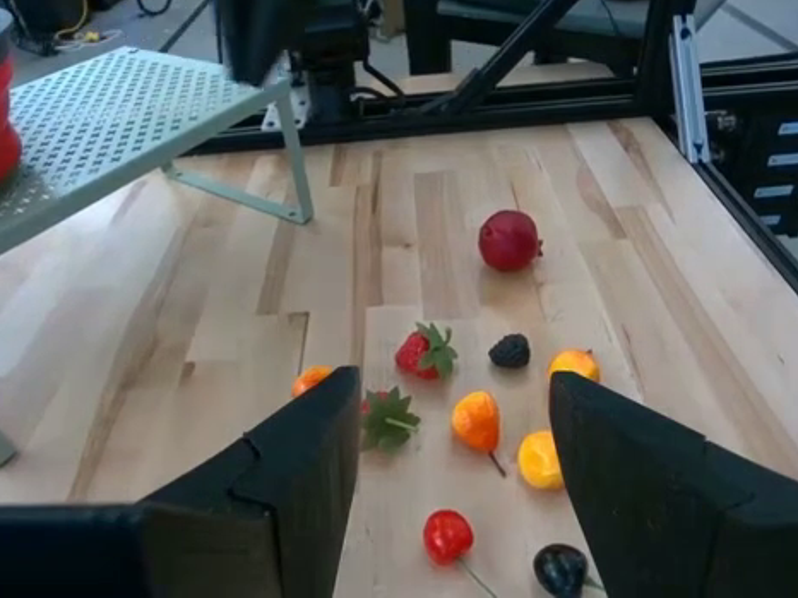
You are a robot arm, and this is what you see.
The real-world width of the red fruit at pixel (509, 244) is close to 47 mm.
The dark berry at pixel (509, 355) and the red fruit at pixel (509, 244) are 99 mm apart.
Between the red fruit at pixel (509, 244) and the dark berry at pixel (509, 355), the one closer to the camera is the dark berry.
